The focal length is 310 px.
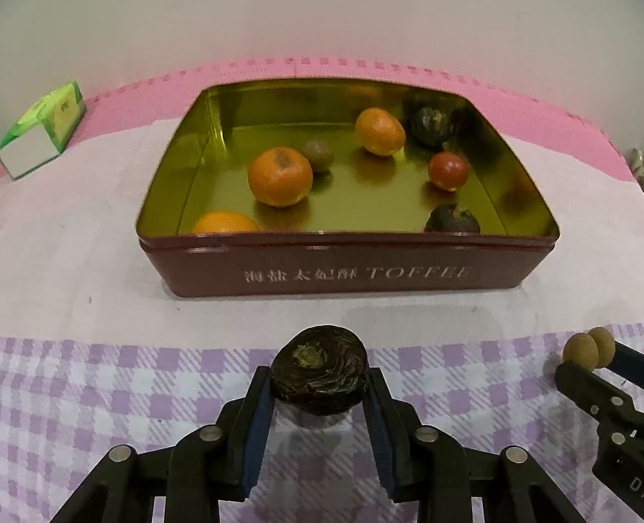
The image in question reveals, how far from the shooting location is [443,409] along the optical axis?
0.135m

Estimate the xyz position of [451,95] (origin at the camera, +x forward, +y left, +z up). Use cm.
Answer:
(23.4, -11.6, 15.4)

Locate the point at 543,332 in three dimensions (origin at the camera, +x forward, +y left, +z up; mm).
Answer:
(160, -145, -42)

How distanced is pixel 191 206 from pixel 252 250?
3.95 inches

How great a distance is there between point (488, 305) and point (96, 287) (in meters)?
0.252

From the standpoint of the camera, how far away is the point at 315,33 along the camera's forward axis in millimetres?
343

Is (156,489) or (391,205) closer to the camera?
(156,489)

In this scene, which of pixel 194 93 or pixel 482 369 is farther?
pixel 194 93

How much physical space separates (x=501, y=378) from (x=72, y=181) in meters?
0.391

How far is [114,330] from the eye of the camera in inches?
5.84

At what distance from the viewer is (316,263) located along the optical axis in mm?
144

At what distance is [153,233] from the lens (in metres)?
0.148

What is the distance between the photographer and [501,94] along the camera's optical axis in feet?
1.210

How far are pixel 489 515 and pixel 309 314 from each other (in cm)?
12.8

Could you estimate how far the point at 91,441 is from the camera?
0.110 meters

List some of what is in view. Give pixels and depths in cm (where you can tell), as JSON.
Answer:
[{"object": "small brownish fruit", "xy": [318, 155], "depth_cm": 21.0}, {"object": "red fruit", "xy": [448, 170], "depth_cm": 20.5}, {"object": "checked cloth", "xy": [66, 407], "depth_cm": 11.7}, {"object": "green carton", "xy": [43, 129]}, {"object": "toffee tin", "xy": [346, 272], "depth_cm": 15.2}]

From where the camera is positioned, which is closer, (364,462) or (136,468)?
(136,468)

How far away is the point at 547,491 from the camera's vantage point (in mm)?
42
